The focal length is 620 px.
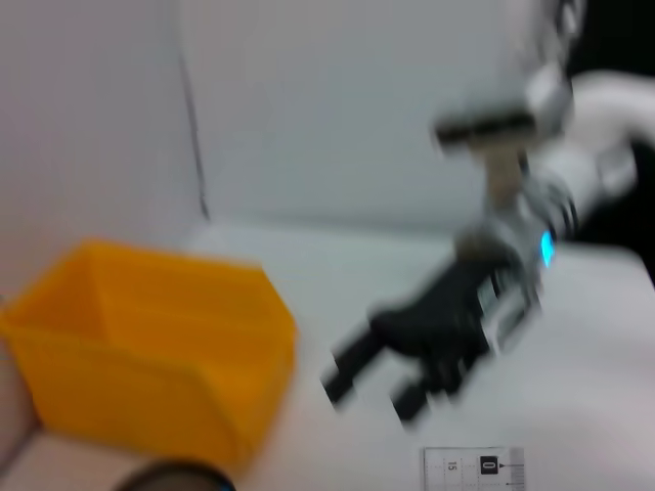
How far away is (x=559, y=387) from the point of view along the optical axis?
2.130 feet

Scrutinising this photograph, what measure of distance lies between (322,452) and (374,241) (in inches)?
16.22

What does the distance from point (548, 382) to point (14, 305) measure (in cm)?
52.1

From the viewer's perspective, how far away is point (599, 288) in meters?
0.82

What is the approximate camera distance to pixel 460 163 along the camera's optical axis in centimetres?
84.6

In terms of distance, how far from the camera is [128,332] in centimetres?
65.9

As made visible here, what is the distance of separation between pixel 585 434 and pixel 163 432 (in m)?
0.39

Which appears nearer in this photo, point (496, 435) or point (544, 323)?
point (496, 435)

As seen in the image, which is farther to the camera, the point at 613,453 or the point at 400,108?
the point at 400,108

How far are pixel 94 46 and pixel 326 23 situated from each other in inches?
11.71

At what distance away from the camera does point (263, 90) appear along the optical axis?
32.63 inches

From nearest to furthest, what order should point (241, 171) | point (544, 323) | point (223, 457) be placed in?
point (223, 457)
point (544, 323)
point (241, 171)

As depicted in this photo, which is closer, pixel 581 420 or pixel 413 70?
pixel 581 420

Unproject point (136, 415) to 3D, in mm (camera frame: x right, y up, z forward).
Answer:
(-156, -142, 532)

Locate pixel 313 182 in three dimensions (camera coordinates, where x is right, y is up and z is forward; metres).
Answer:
(-0.010, 0.094, 0.888)

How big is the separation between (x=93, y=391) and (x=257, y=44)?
1.572 ft

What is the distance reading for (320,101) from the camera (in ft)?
2.71

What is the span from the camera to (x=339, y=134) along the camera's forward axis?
0.85 m

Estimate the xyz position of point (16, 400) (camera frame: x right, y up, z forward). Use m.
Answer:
(-0.271, -0.136, 0.561)

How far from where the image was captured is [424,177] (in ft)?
2.83

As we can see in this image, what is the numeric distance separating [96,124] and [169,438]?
0.31 meters

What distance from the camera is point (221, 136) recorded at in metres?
0.87

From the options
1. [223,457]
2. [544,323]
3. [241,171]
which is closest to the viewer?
[223,457]
